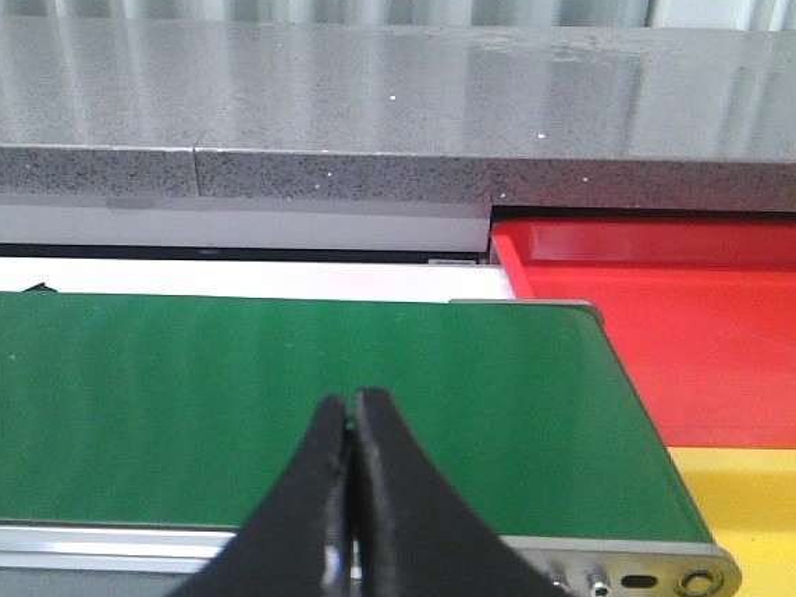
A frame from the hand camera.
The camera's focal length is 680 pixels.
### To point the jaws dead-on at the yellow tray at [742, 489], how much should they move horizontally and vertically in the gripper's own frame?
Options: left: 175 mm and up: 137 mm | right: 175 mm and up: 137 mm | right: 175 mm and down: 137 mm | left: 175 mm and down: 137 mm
right: 175 mm and down: 137 mm

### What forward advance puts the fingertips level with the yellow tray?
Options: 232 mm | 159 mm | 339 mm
159 mm

